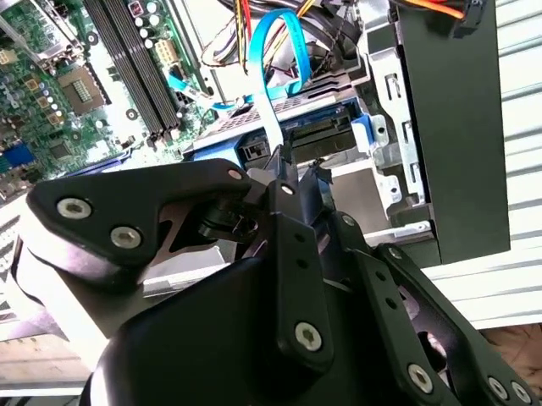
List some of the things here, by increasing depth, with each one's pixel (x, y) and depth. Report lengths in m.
black RAM module: [144, 81]; 0.317 m
green motherboard: [83, 83]; 0.331 m

